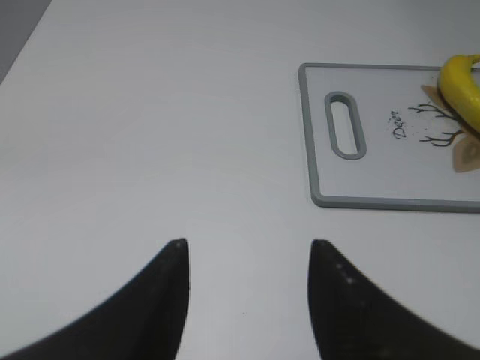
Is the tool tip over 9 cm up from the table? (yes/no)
Yes

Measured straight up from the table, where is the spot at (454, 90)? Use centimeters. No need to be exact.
Approximately 3 cm

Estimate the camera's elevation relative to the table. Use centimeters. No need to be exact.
Approximately 34 cm

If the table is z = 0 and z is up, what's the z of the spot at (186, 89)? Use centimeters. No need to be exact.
Approximately 0 cm

